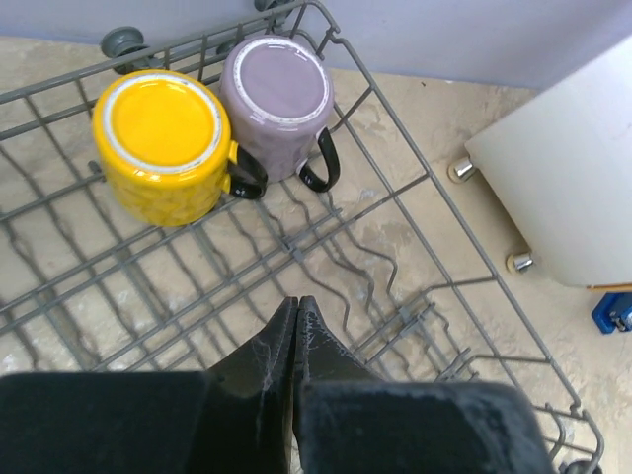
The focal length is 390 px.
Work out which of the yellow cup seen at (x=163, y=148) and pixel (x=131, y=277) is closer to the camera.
The yellow cup seen at (x=163, y=148)
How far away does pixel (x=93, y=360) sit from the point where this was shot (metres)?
Approximately 0.277 m
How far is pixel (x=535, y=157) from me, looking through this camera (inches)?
Approximately 12.3 in
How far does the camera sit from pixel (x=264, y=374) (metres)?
Approximately 0.076 m
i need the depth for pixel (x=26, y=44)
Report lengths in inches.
Approximately 12.0 in
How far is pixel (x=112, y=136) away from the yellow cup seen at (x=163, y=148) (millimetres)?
Approximately 29 mm
